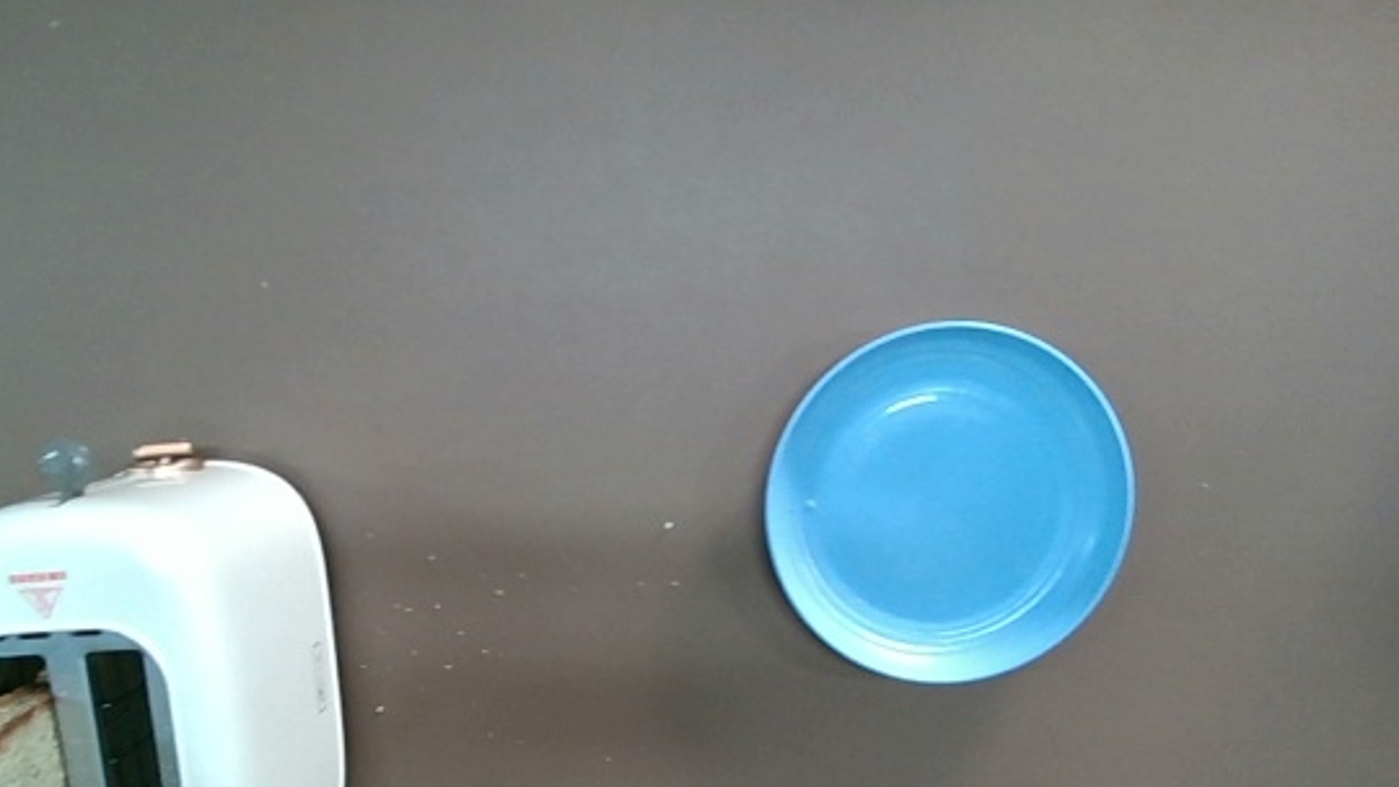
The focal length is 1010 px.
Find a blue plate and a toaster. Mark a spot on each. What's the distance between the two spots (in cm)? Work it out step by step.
Blue plate: at (949, 500), depth ~ 56.0 cm
Toaster: at (169, 671), depth ~ 41.2 cm
Gap in the image plane ~ 37.8 cm
Depth gap = 56.0 - 41.2 = 14.8 cm
Total distance = sqrt(gap in the image plane**2 + depth gap**2) = sqrt(37.8**2 + 14.8**2) = 40.6 cm
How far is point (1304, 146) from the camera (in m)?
0.534
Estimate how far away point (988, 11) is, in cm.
52.4
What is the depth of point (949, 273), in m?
0.546
